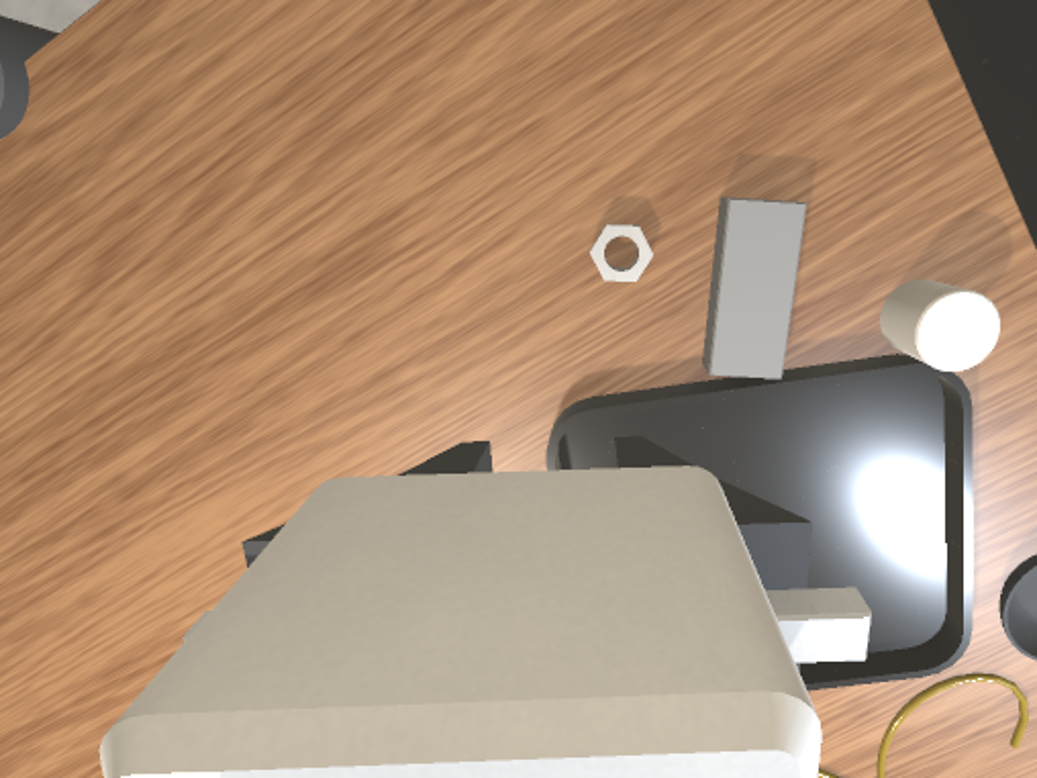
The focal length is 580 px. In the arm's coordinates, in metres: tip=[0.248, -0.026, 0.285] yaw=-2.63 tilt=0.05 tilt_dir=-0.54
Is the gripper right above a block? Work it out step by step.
Block: at (752, 286)
Spot straight below the gripper: (588, 280)
Offset right in the image ≈ 0.112 m
Offset up in the image ≈ -0.003 m
Image right, in the arm's axes = (cos(yaw), sin(yaw)) = (cos(-2.63), sin(-2.63)) = (-0.872, -0.490)
Image up, in the arm's axes = (-sin(yaw), cos(yaw)) = (0.490, -0.872)
Move = offset right × image right + offset up × image up = 0.112 × (-0.872, -0.490) + (-0.003) × (0.490, -0.872) = (-0.099, -0.052) m
New position = tip + move = (0.248, -0.026) + (-0.099, -0.052) = (0.149, -0.078) m
Length of the move = √((-0.099)² + (-0.052)²) = 0.112 m
Lined up (within 0.02 m)? 0.112 ≥ 0.02, so no
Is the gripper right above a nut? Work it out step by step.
Nut: at (633, 266)
Spot straight below the gripper: (588, 280)
Offset right in the image ≈ 0.032 m
Offset up in the image ≈ 0.012 m
Image right, in the arm's axes = (cos(yaw), sin(yaw)) = (cos(-2.63), sin(-2.63)) = (-0.872, -0.490)
Image up, in the arm's axes = (-sin(yaw), cos(yaw)) = (0.490, -0.872)
Move = offset right × image right + offset up × image up = 0.032 × (-0.872, -0.490) + 0.012 × (0.490, -0.872) = (-0.022, -0.026) m
New position = tip + move = (0.248, -0.026) + (-0.022, -0.026) = (0.226, -0.052) m
Length of the move = √((-0.022)² + (-0.026)²) = 0.034 m
Lined up (within 0.02 m)? 0.034 ≥ 0.02, so no
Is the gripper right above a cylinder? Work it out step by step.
Cylinder: at (940, 323)
Spot straight below the gripper: (588, 280)
Offset right in the image ≈ 0.230 m
Offset up in the image ≈ -0.027 m
Image right, in the arm's axes = (cos(yaw), sin(yaw)) = (cos(-2.63), sin(-2.63)) = (-0.872, -0.490)
Image up, in the arm's axes = (-sin(yaw), cos(yaw)) = (0.490, -0.872)
Move = offset right × image right + offset up × image up = 0.230 × (-0.872, -0.490) + (-0.027) × (0.490, -0.872) = (-0.214, -0.089) m
New position = tip + move = (0.248, -0.026) + (-0.214, -0.089) = (0.034, -0.115) m
Length of the move = √((-0.214)² + (-0.089)²) = 0.232 m
Lined up (within 0.02 m)? 0.232 ≥ 0.02, so no
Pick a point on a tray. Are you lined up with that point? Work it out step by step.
Tray: at (835, 474)
Spot straight below the gripper: (588, 280)
Offset right in the image ≈ 0.192 m
Offset up in the image ≈ -0.159 m
Image right, in the arm's axes = (cos(yaw), sin(yaw)) = (cos(-2.63), sin(-2.63)) = (-0.872, -0.490)
Image up, in the arm's axes = (-sin(yaw), cos(yaw)) = (0.490, -0.872)
Move = offset right × image right + offset up × image up = 0.192 × (-0.872, -0.490) + (-0.159) × (0.490, -0.872) = (-0.245, 0.045) m
New position = tip + move = (0.248, -0.026) + (-0.245, 0.045) = (0.003, 0.019) m
Length of the move = √((-0.245)² + 0.045²) = 0.249 m
Lined up (within 0.02 m)? 0.249 ≥ 0.02, so no
